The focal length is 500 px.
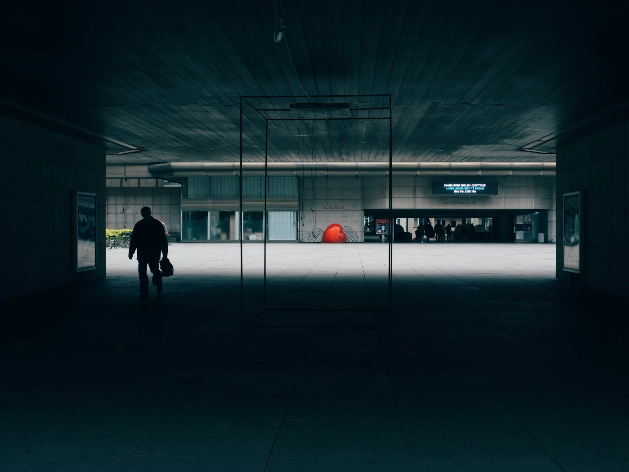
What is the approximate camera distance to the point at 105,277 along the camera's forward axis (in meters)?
13.7

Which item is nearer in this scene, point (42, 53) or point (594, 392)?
point (594, 392)

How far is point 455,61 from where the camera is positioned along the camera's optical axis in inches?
297

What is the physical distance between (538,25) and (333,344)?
182 inches

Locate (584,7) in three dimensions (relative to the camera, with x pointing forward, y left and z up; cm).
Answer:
(553, -304, 257)

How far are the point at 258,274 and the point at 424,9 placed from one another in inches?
388

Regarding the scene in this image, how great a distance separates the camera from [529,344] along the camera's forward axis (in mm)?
5842

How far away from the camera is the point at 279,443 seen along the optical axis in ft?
10.5

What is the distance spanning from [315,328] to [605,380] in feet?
11.7

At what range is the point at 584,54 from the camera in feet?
22.7

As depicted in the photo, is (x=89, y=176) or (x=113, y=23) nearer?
(x=113, y=23)

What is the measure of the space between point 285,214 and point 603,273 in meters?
27.4

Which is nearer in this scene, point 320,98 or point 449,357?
point 449,357

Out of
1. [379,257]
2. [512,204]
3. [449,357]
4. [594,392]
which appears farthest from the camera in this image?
[512,204]

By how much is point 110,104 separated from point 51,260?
13.3 ft

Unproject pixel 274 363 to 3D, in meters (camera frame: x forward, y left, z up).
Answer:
(5.08, 0.41, -1.30)

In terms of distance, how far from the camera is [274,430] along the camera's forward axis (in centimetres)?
342

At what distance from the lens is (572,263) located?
12173 millimetres

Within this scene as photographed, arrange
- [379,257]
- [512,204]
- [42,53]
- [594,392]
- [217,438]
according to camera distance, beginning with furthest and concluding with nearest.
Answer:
1. [512,204]
2. [379,257]
3. [42,53]
4. [594,392]
5. [217,438]

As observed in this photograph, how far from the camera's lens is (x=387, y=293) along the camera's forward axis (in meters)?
10.4

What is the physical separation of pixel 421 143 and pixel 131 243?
9643mm

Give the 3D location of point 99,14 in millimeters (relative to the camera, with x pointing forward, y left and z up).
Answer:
(5891, 2525, 2600)

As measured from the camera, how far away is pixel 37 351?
5546 mm
